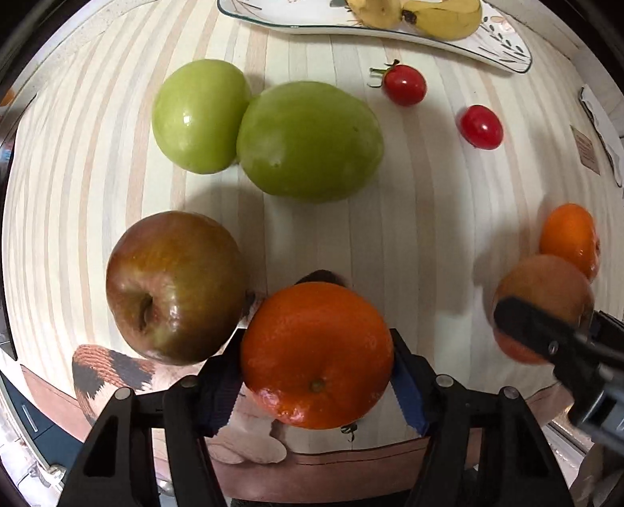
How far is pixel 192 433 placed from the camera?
0.147 feet

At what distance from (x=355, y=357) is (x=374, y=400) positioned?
0.021 metres

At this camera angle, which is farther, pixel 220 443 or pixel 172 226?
pixel 220 443

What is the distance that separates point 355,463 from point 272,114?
0.204 meters

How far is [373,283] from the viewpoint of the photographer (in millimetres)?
121

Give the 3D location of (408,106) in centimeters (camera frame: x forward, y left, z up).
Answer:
(12.0, -5.7, 8.9)

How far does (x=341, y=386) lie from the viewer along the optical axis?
71mm

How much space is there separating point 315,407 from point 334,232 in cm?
8.1

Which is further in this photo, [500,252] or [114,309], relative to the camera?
[500,252]

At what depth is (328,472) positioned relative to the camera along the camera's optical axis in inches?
4.83

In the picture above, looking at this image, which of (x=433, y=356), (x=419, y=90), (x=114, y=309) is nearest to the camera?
(x=114, y=309)

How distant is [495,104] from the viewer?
11.9 centimetres

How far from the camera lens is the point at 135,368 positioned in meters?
0.122

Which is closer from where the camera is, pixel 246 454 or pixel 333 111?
pixel 333 111

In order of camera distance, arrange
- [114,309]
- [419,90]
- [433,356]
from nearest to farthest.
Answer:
[114,309] < [419,90] < [433,356]

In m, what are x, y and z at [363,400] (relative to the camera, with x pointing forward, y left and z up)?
(0.073, -0.018, -0.051)

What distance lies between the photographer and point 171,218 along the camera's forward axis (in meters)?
0.082

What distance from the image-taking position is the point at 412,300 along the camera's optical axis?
12.1 centimetres

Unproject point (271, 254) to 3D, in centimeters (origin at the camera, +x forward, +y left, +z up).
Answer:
(12.2, 2.0, 0.0)

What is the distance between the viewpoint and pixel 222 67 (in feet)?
0.265

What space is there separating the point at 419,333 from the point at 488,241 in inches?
2.75

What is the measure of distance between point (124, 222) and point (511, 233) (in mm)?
248

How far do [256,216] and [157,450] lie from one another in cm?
20.9
